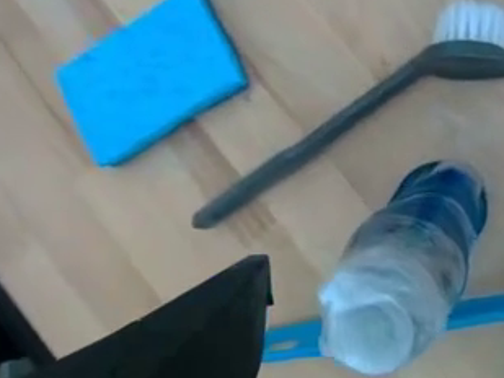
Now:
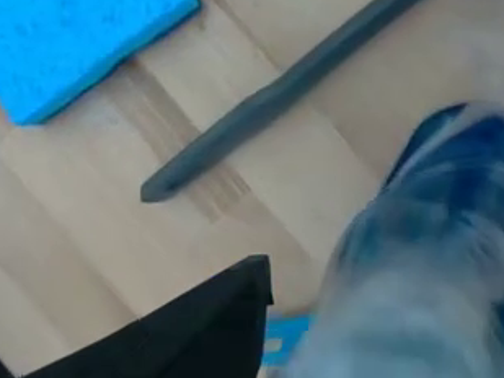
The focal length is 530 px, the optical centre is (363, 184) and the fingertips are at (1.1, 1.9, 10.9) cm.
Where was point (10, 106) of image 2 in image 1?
[94, 151]
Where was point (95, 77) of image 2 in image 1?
[162, 132]
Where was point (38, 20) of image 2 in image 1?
[124, 88]
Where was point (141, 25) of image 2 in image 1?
[202, 96]
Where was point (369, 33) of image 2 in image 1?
[371, 109]
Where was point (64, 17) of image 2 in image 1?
[144, 86]
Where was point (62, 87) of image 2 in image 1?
[136, 138]
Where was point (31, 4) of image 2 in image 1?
[120, 76]
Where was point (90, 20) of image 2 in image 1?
[164, 90]
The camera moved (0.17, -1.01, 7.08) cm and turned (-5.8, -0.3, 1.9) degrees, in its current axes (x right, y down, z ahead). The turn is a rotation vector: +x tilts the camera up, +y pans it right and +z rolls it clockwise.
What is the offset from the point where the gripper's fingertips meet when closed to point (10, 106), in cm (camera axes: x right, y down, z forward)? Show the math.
Match in image 1: (94, 151)
Lens distortion: small
With the camera's turn undone = (94, 151) rotated by (5.8, 0.3, -1.9) degrees = (93, 106)
Parallax in x = 93 − 10 = 83 px
Pixels from centre = 93 − 363 = -270 px
Depth = (focal length × move right − pixels from centre × move ahead) ÷ parallax = (530 × 0.17 − (-270) × 7.08) ÷ 83 = (90.1 − (-1911.6)) ÷ 83 = 2001.7 ÷ 83 = 24.1 cm
Right of the camera ≈ -16.2 cm
Down from the camera ≈ -3.6 cm
Offset = (right, down, depth) − fingertips = (-16.2, -3.6, 24.1) − (1.1, 1.9, 10.9) = (-17.3, -5.5, 13.2) cm
Between the fingers? no
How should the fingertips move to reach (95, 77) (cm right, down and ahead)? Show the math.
Match in image 1: (162, 132)
Lens distortion: small
With the camera's turn undone = (162, 132) rotated by (5.8, 0.3, -1.9) degrees = (160, 84)
Parallax in x = 160 − 95 = 65 px
Pixels from centre = 160 − 363 = -203 px
Depth = (focal length × move right − pixels from centre × move ahead) ÷ parallax = (530 × 0.17 − (-203) × 7.08) ÷ 65 = (90.1 − (-1437.24)) ÷ 65 = 1527.34 ÷ 65 = 23.5 cm
Right of the camera = (x − centre x) × depth ÷ focal length = (95 − 363) × 23.5 ÷ 530 = -11.9 cm
Down from the camera = (y − centre y) × depth ÷ focal length = (77 − 184) × 23.5 ÷ 530 = -4.7 cm
Offset = (right, down, depth) − fingertips = (-11.9, -4.7, 23.5) − (1.1, 1.9, 10.9) = (-13.0, -6.6, 12.6) cm
Between the fingers? no
